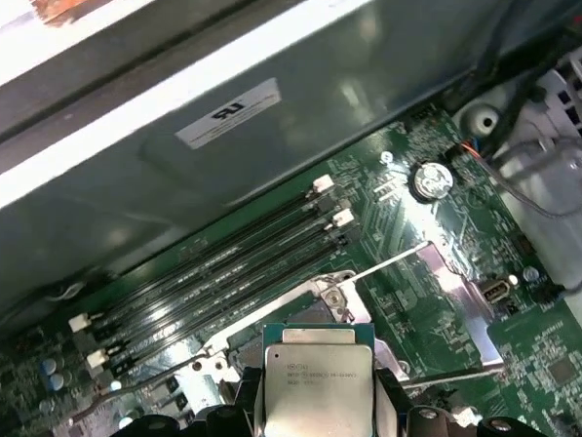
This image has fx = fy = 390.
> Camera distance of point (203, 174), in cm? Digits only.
14.2
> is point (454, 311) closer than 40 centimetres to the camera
yes
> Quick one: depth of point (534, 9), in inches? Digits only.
6.9
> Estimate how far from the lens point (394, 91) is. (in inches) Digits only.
6.9
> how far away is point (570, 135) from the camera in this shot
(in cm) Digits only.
22.2
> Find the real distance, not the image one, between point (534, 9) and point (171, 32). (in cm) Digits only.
18.2
